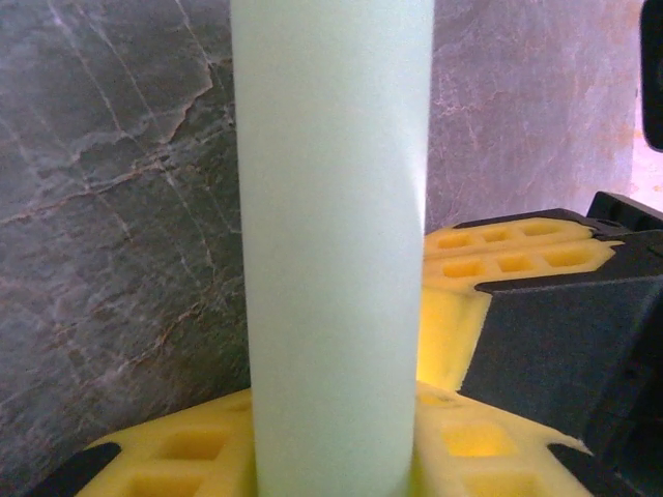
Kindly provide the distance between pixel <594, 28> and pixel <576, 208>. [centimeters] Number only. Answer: 13.5
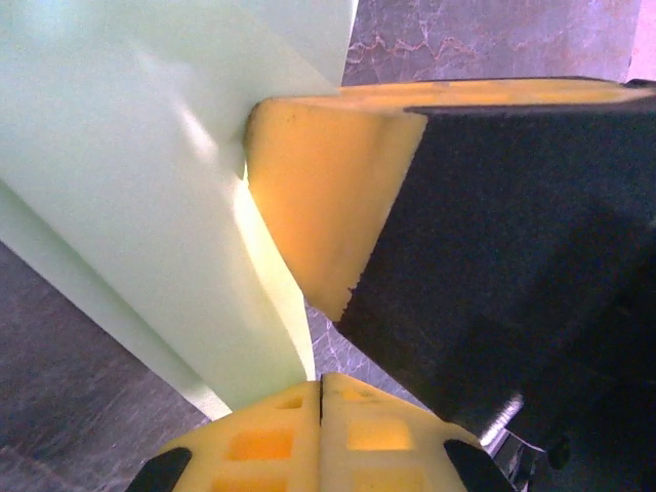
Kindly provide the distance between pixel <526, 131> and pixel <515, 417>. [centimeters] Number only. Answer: 4.6
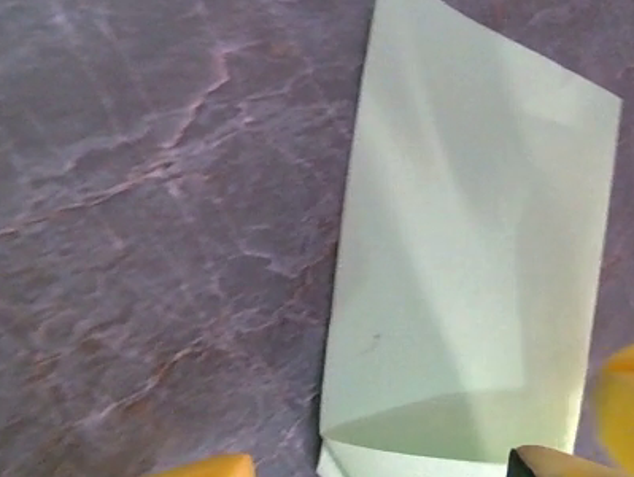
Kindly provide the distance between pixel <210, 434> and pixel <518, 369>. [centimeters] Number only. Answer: 9.2
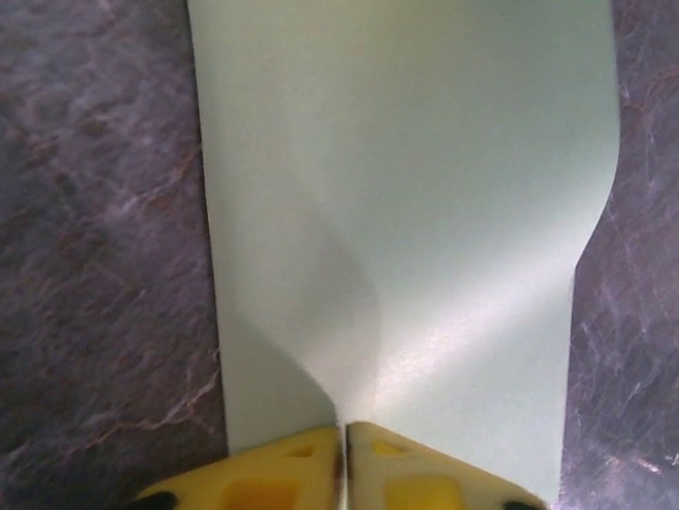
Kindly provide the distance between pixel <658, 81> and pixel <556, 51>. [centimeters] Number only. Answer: 5.0
